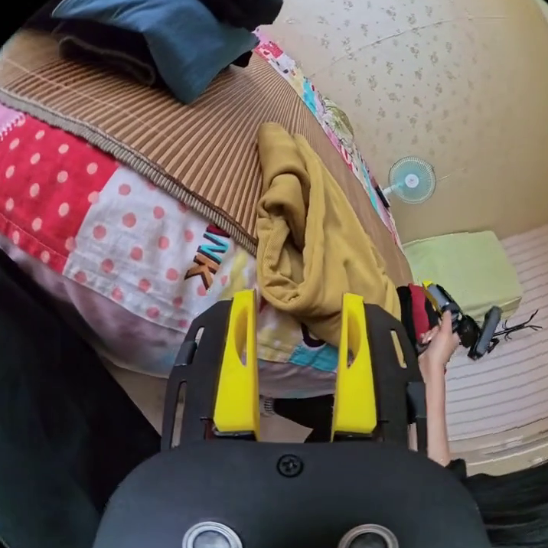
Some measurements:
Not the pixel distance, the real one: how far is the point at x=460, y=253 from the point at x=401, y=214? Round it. 93 cm
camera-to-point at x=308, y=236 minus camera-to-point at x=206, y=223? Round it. 4 cm
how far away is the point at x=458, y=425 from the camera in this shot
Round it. 154 cm
